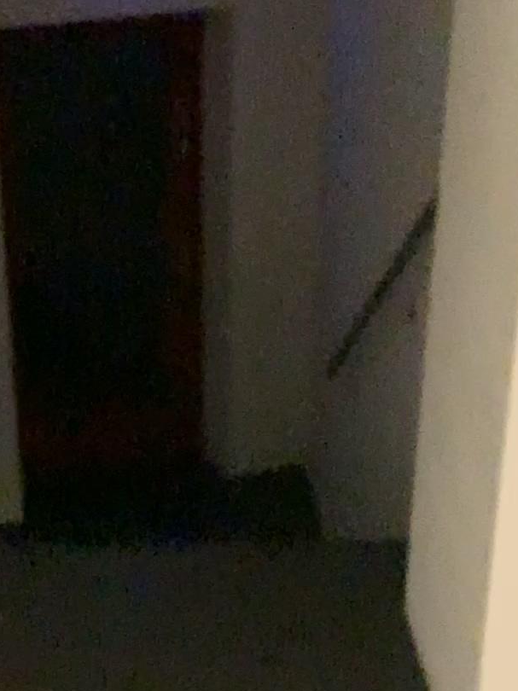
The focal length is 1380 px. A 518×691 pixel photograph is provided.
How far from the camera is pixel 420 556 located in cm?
239

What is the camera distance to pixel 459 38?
6.95ft

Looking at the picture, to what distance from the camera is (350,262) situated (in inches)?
199

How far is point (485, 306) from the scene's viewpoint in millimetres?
2028

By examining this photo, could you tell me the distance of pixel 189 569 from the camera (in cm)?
273

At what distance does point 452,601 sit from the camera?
7.24 feet

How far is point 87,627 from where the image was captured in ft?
8.26
